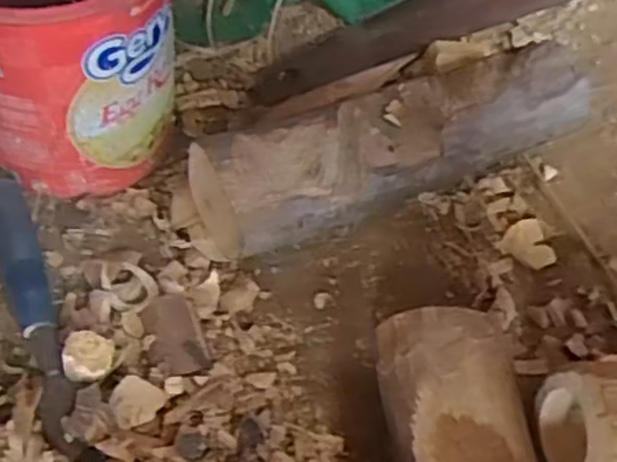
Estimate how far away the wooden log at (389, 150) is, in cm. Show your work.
Opposite edges: (193, 205), (590, 88)
Actual size ≈ 26.6 cm
Apparent size = √((590 - 193)² + (205 - 88)²) = 414 px
Focal length ≈ 790 px
Distance = focal length × actual size / apparent size = 790 × 26.6 / 414 = 50.8 cm
